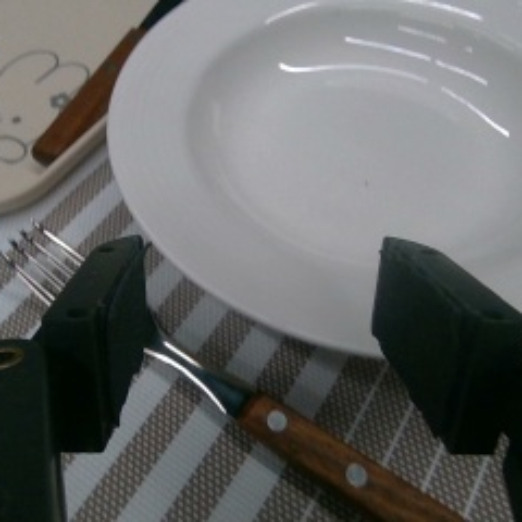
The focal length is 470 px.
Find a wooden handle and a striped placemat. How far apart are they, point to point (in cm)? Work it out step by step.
Wooden handle: at (379, 492), depth ≈ 12.9 cm
Striped placemat: at (183, 468), depth ≈ 14.8 cm
Difference across the image ≈ 5.5 cm
Depth difference = 14.8 - 12.9 = 1.9 cm
Total distance = √(difference across the image² + depth difference²) = √(5.5² + 1.9²) = 5.8 cm
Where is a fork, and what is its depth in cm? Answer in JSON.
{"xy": [42, 259], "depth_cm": 18.9}
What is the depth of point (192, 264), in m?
0.146
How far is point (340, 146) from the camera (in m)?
0.206
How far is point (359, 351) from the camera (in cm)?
13.0
